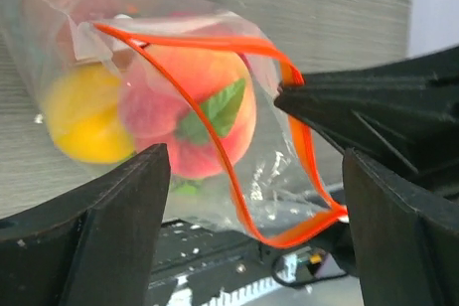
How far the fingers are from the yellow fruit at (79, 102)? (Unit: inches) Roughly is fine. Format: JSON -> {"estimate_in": 5}
